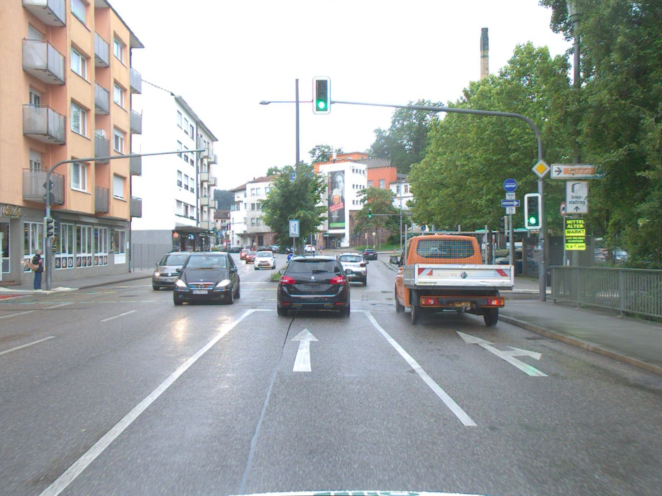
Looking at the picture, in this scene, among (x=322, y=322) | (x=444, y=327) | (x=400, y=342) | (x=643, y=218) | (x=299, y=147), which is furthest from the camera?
(x=299, y=147)

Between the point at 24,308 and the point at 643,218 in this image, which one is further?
the point at 24,308

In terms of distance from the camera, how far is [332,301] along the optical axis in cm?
1503

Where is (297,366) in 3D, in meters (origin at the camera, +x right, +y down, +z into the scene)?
(-0.44, 1.48, 8.77)

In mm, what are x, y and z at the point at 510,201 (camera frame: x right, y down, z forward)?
(8224, -2047, 30612)

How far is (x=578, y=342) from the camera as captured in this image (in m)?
11.1

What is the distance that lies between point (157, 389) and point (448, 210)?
40.0 metres

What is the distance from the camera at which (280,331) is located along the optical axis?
12806 mm

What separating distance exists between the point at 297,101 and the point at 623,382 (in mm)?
35588

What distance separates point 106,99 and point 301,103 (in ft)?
39.3

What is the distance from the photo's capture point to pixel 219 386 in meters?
7.44

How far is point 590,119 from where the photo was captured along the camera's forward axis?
17.2 meters

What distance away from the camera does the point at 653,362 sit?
28.7ft

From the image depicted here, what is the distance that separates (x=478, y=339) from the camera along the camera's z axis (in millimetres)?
11870

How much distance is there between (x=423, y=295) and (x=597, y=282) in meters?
5.13

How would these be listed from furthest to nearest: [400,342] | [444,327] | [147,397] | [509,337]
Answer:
1. [444,327]
2. [509,337]
3. [400,342]
4. [147,397]

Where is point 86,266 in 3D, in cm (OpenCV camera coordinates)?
(-1472, 107, 4024)

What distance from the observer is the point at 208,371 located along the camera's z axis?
329 inches

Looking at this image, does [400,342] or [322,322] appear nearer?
[400,342]

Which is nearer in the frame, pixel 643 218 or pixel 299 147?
pixel 643 218

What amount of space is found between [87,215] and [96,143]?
4.04 meters

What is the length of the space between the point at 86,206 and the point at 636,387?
34.0 metres

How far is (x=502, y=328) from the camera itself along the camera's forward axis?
541 inches
